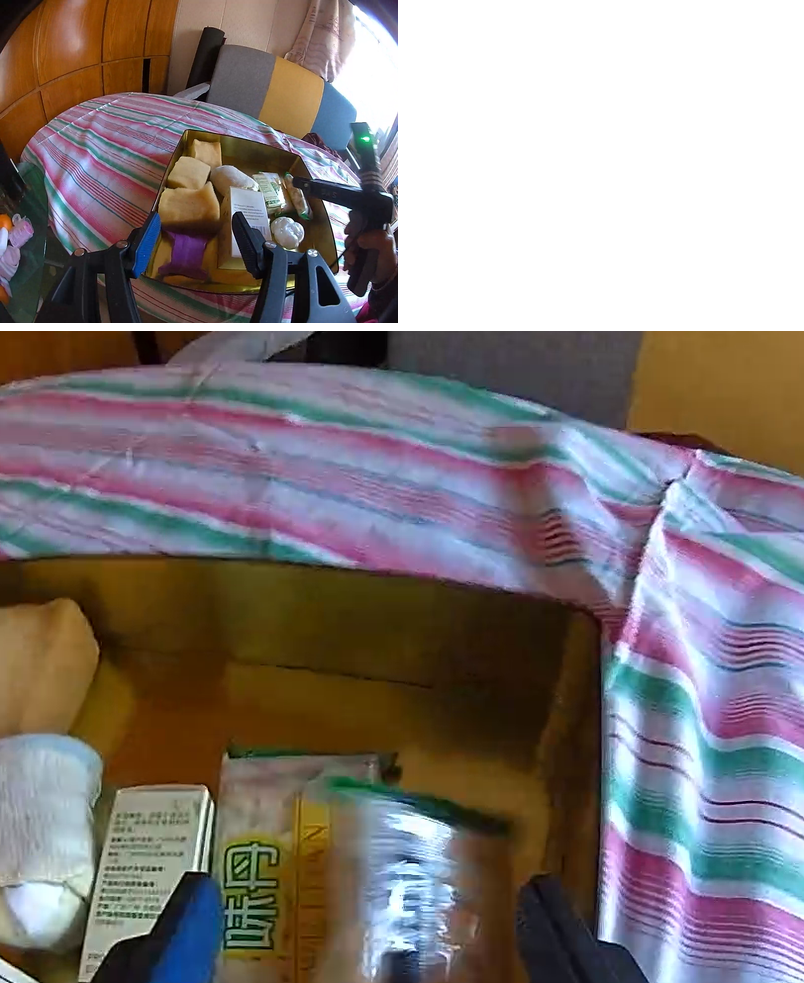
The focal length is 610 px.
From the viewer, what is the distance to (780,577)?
0.888 ft

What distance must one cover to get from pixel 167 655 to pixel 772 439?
0.786m

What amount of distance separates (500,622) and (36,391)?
0.583 meters

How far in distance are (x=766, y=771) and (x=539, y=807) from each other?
0.090 metres

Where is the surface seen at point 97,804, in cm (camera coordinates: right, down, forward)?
(-9.9, 4.6, 17.7)

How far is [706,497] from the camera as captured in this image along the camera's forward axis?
335 millimetres

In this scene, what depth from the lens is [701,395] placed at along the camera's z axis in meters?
0.688

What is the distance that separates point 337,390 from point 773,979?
0.403m

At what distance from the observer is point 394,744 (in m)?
0.209

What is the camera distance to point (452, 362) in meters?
0.845

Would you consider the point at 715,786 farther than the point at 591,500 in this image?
No

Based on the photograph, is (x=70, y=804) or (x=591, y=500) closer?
(x=70, y=804)

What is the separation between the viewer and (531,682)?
0.205 m

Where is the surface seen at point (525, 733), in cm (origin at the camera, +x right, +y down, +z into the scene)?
(4.4, 2.7, 21.0)

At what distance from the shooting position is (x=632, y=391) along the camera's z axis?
2.417 feet

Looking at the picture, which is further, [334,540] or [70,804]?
[334,540]

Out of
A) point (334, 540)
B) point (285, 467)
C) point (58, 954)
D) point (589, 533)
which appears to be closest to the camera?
point (58, 954)

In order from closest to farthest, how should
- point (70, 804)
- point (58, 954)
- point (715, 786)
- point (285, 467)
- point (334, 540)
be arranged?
point (58, 954)
point (70, 804)
point (715, 786)
point (334, 540)
point (285, 467)

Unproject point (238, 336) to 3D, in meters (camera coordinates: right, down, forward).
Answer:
(-0.175, -0.364, 0.598)

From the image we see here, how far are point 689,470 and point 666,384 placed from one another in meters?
0.448

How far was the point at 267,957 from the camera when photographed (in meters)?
0.139

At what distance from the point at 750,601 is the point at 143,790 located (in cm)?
27.6

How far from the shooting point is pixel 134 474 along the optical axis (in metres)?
0.357
